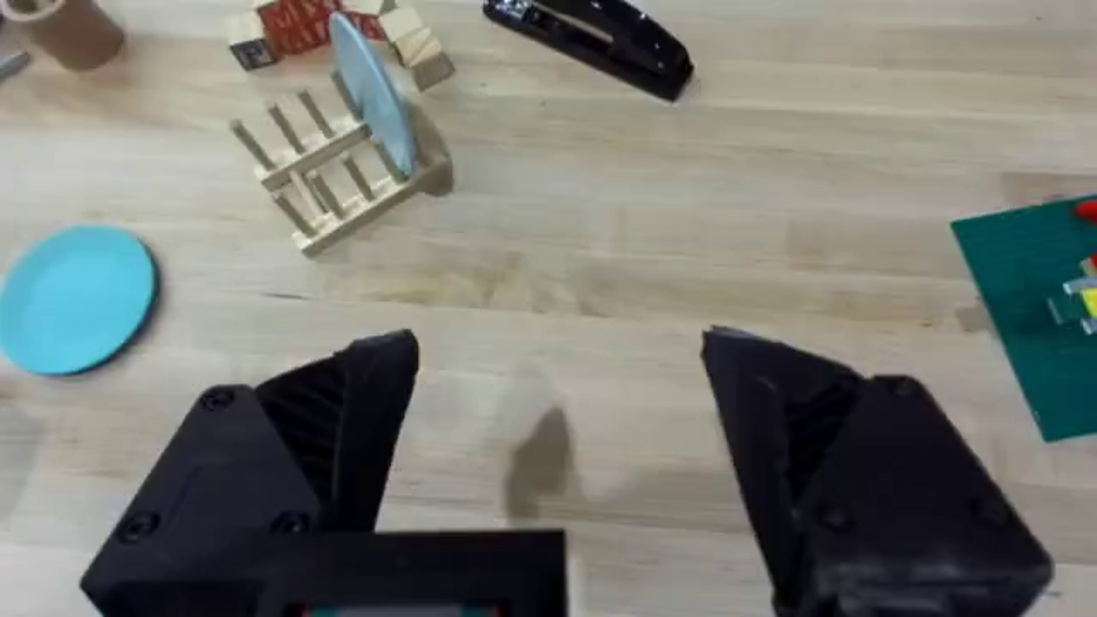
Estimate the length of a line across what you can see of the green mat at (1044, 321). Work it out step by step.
Physical size ≈ 16.4 cm
Edge pixels: (1022, 208), (1067, 437)
Size in the image = √((1067 - 1022)² + (437 - 208)²) = 233 px
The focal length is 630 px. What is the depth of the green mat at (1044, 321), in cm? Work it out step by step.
Distance = focal length × physical size / size in the image = 630 × 16.4 / 233 = 44.3 cm
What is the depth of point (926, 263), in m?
0.450
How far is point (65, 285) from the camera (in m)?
0.465
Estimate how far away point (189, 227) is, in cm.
48.1
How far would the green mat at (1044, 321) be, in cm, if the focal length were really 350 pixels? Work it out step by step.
Distance = focal length × physical size / size in the image = 350 × 16.4 / 233 = 24.6 cm
